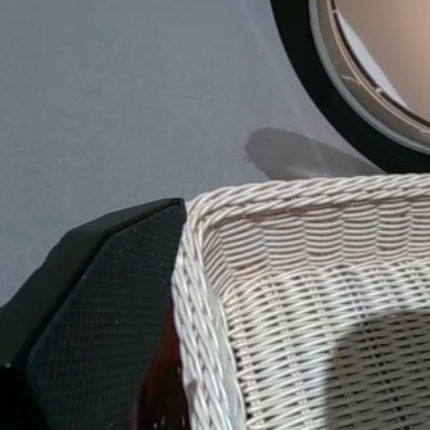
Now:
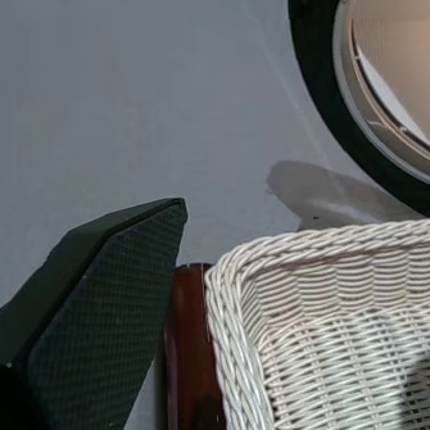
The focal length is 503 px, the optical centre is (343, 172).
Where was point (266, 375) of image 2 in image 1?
[230, 326]
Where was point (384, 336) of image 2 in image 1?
[352, 292]
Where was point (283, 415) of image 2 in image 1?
[246, 365]
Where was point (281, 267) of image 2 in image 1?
[246, 218]
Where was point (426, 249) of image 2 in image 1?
[397, 205]
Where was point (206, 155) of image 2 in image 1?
[183, 121]
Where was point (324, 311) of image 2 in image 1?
[291, 265]
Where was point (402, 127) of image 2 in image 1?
[378, 88]
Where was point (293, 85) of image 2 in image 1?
[274, 53]
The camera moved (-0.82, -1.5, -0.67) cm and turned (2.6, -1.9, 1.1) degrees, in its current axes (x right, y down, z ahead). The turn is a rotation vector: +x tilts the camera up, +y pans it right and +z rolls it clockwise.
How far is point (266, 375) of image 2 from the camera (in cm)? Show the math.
In image 1: (230, 326)
Lens distortion: small
With the camera's turn undone = (230, 326) rotated by (-2.6, 1.9, -1.1) degrees = (249, 352)
Parallax in y = 352 - 375 = -23 px
Pixels from centre = 352 - 172 = 180 px
Depth = (focal length * move down - pixels from centre * move ahead) / parallax = (503 * (-1.5) - 180 * (-0.67)) / (-23) = (-754.5 - (-120.6)) / (-23) = -633.9 / (-23) = 27.6 cm
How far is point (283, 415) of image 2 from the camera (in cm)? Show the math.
In image 1: (246, 365)
Lens distortion: small
With the camera's turn undone = (246, 365) rotated by (-2.6, 1.9, -1.1) degrees = (266, 392)
Parallax in y = 392 - 415 = -23 px
Pixels from centre = 392 - 172 = 220 px
Depth = (focal length * move down - pixels from centre * move ahead) / parallax = (503 * (-1.5) - 220 * (-0.67)) / (-23) = (-754.5 - (-147.4)) / (-23) = -607.1 / (-23) = 26.4 cm
